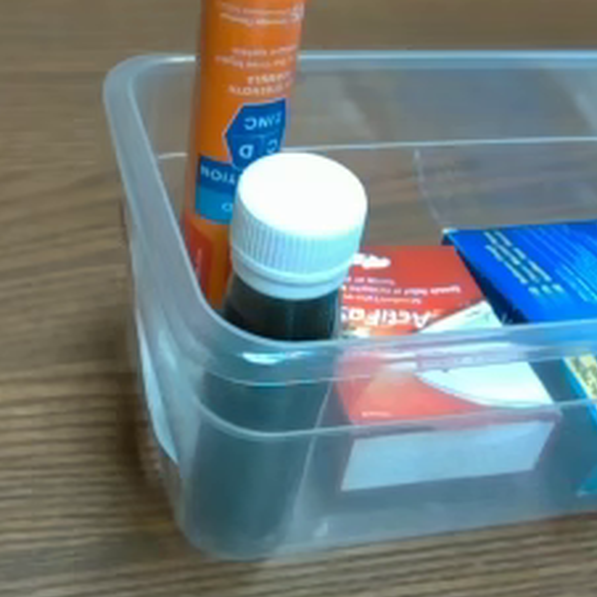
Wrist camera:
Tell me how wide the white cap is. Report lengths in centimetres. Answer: Approximately 2.9 cm
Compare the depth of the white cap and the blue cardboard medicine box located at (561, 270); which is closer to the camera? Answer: The white cap
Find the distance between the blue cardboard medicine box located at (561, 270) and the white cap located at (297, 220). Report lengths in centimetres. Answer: Approximately 16.9 cm
